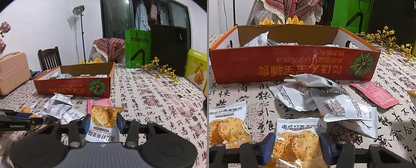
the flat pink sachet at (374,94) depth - 26.0cm
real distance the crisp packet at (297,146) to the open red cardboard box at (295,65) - 16.0cm
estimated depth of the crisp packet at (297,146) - 13.1cm
